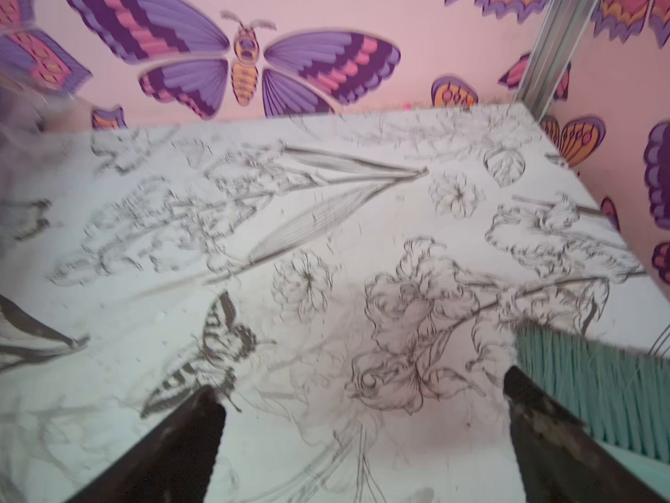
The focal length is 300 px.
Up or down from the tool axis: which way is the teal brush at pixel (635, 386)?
down
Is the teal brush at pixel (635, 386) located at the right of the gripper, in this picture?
yes
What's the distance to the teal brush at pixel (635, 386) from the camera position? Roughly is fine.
0.20 m
